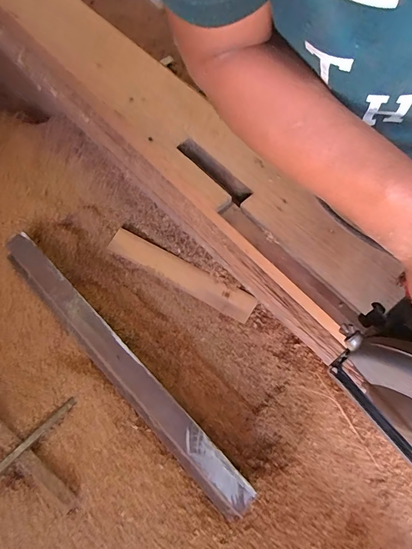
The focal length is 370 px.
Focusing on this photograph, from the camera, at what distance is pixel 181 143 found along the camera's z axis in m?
0.587

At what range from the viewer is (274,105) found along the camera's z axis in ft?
0.961

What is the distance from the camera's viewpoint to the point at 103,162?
85.3 cm

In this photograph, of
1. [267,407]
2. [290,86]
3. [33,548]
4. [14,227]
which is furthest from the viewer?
[14,227]

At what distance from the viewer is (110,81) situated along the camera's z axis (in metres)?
0.641

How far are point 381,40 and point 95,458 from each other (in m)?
0.615

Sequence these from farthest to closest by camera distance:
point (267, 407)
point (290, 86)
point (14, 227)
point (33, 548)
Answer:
point (14, 227)
point (267, 407)
point (33, 548)
point (290, 86)

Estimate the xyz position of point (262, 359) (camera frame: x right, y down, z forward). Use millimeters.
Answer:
(104, 157, 681)

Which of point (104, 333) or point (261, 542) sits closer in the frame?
point (261, 542)

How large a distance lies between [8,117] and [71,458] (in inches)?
38.13

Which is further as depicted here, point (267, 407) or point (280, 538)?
point (267, 407)

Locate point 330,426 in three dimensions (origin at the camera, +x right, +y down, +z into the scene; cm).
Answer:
(21.8, 26.7, 64.8)

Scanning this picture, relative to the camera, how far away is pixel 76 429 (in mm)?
586

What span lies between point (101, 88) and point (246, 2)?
17.83 inches

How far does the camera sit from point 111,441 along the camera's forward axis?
0.580 metres

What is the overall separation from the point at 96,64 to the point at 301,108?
0.510 metres

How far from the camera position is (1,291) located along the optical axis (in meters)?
0.709

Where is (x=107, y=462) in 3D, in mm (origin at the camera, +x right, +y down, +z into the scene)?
(-151, 289, 569)

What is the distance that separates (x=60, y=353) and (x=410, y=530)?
686 millimetres

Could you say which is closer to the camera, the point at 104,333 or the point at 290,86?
the point at 290,86

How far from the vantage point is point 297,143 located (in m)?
0.295

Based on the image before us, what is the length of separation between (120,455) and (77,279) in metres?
0.328

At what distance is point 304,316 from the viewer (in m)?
0.517
